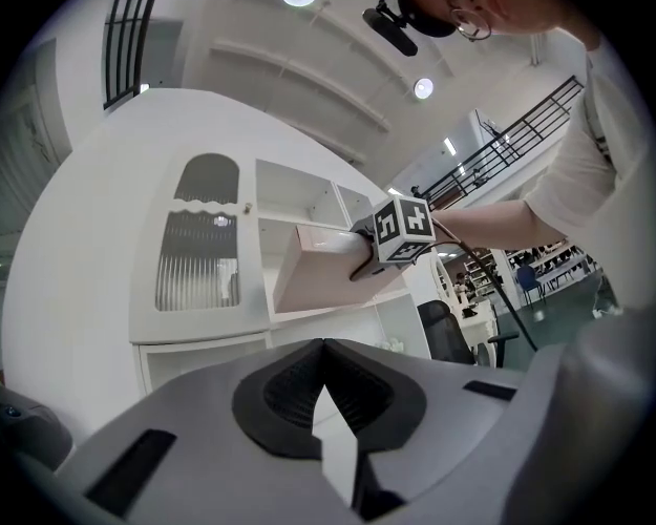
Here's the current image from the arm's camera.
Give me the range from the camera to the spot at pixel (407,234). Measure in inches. 7.3 in
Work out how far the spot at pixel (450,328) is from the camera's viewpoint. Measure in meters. 0.980 m
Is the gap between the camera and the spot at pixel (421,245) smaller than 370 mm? Yes
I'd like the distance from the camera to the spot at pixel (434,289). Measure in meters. 1.536 m
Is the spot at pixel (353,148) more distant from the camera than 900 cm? No
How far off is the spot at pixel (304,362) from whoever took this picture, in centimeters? 8.3 cm
